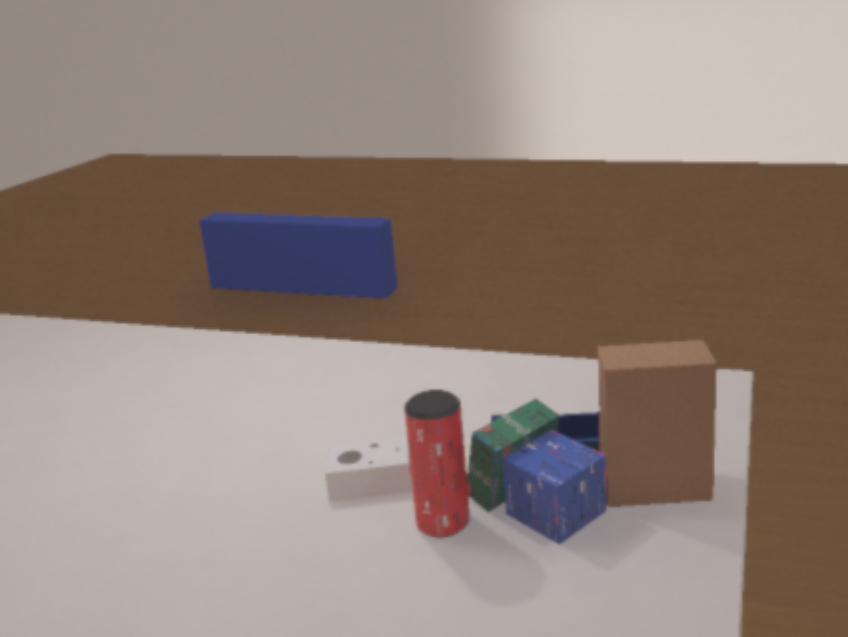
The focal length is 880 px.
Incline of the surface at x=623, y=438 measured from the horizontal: 90°
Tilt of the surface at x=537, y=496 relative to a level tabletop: 90°
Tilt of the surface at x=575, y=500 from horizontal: 90°
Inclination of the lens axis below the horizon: 23°
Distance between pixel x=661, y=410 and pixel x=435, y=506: 23.0 centimeters
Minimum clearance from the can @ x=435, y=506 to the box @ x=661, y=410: 13.5 centimeters
